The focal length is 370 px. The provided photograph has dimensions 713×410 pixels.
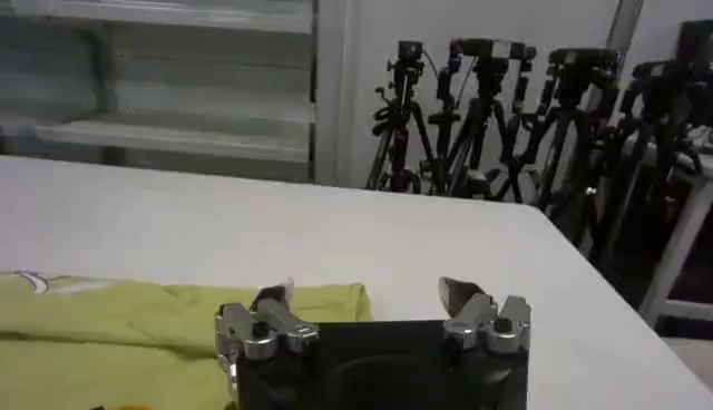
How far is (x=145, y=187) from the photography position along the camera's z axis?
615 millimetres

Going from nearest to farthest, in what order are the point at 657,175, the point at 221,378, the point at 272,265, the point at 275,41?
1. the point at 221,378
2. the point at 272,265
3. the point at 657,175
4. the point at 275,41

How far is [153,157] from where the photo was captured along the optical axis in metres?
1.538

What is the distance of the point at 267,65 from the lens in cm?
138.8

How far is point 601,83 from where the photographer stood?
3.313 ft

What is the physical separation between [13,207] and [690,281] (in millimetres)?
1869

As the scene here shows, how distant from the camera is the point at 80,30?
1320 millimetres

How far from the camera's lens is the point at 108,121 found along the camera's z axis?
1310 mm

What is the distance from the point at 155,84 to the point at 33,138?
451mm

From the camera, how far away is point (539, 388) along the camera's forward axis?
293mm

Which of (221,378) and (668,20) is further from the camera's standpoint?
(668,20)

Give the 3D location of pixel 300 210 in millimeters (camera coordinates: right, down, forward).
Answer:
(-95, -3, 576)

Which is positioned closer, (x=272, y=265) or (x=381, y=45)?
(x=272, y=265)

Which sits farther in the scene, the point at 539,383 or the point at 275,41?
the point at 275,41

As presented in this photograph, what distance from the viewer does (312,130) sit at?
98.7cm

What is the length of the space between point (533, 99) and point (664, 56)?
52.9cm

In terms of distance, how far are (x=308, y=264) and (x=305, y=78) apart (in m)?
1.123

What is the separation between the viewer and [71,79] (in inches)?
51.52

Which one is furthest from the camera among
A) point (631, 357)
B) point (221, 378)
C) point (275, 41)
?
point (275, 41)

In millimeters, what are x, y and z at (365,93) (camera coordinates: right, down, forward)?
(21, -502, 1561)

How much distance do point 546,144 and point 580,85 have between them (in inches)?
15.55

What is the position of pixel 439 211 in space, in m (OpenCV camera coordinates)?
(0.129, -0.001, 0.608)

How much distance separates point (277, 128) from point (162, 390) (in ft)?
3.871
